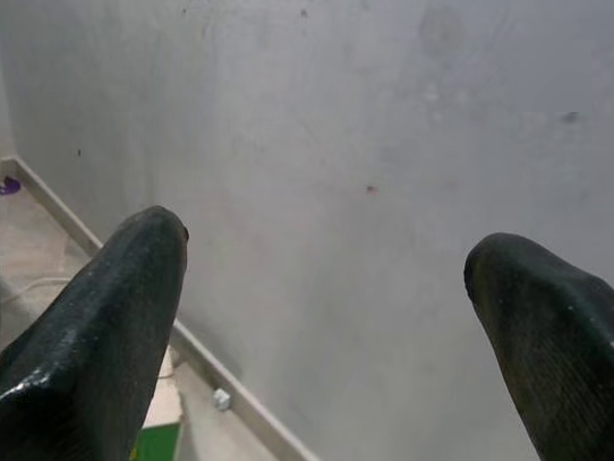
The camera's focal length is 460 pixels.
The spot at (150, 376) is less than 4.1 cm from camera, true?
Nope.
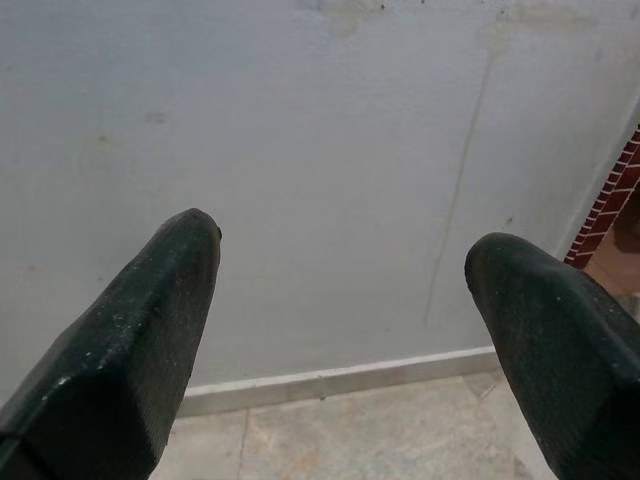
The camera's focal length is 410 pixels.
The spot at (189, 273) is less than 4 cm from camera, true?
Nope.
